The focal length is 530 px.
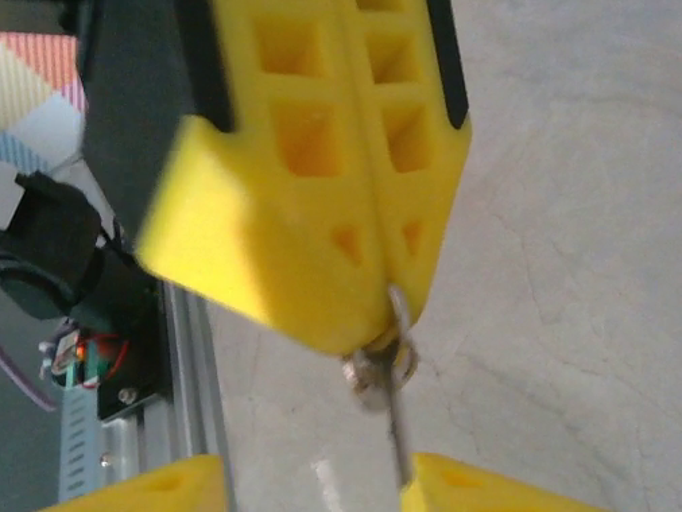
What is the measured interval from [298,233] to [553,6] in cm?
45.1

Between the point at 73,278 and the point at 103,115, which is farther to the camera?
the point at 73,278

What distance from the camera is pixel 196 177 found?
6.5 centimetres

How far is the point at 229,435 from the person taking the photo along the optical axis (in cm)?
35.6

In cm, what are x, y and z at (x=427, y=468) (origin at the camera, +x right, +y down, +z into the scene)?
(1.3, 3.3, 8.1)

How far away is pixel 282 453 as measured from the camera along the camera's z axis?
33.3cm

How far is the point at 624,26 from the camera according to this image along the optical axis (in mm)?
396

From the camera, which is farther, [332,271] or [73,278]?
[73,278]

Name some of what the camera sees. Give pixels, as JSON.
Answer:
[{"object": "key", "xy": [399, 423]}]

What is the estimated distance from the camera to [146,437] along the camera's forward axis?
1.270 ft

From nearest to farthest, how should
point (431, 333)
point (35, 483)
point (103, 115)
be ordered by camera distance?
1. point (103, 115)
2. point (431, 333)
3. point (35, 483)

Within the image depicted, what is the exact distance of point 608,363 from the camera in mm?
283

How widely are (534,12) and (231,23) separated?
0.45 meters

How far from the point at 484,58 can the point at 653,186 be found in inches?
7.02

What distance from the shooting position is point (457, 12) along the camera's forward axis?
484 mm

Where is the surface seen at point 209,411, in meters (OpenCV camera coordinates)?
(-0.095, 0.113, 0.374)

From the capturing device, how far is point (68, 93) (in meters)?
0.62

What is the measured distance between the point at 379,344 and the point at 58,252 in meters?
0.35
